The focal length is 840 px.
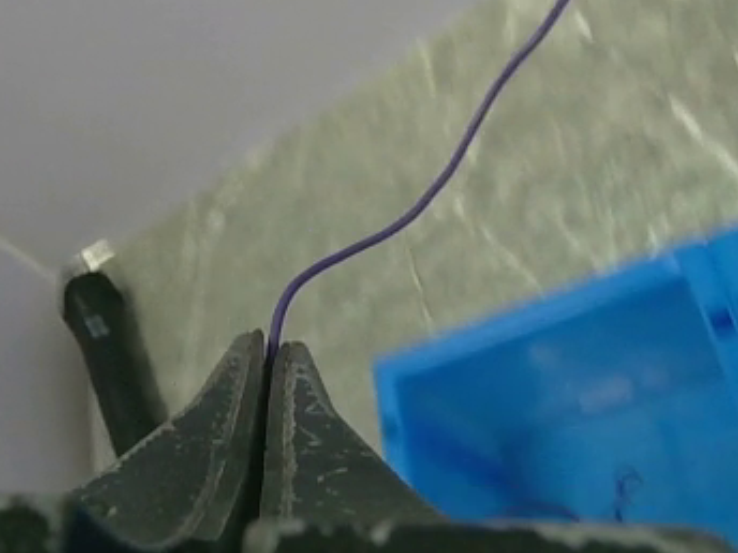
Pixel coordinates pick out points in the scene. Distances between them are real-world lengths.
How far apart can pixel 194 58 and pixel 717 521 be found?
0.45 metres

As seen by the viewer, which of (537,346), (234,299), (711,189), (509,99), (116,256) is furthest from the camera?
(116,256)

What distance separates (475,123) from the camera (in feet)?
1.86

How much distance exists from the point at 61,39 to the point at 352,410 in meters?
0.33

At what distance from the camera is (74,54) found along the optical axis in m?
0.58

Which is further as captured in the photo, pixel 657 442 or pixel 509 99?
pixel 509 99

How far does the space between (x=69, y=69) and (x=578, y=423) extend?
42.0cm

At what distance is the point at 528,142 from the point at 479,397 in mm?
201

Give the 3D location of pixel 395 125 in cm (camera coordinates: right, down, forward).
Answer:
(1.9, -10.9, 60.8)

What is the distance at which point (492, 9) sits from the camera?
60.5 cm

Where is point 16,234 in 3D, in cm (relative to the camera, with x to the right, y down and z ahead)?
(-30.6, -3.6, 70.7)

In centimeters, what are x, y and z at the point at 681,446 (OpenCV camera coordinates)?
(14.9, 8.1, 41.4)

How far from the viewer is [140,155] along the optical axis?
666 mm

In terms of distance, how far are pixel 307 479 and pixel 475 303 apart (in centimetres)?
43.2

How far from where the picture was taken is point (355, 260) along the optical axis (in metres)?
0.57

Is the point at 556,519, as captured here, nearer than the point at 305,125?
Yes

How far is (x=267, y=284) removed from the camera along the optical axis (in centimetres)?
61.0

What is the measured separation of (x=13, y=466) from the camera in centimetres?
59.9

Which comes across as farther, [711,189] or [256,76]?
[256,76]

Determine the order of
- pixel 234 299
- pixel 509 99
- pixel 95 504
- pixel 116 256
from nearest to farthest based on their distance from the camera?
pixel 95 504, pixel 509 99, pixel 234 299, pixel 116 256

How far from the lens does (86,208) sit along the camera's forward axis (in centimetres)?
69.9

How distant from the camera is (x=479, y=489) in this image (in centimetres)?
41.6

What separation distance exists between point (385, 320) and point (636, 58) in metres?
0.22
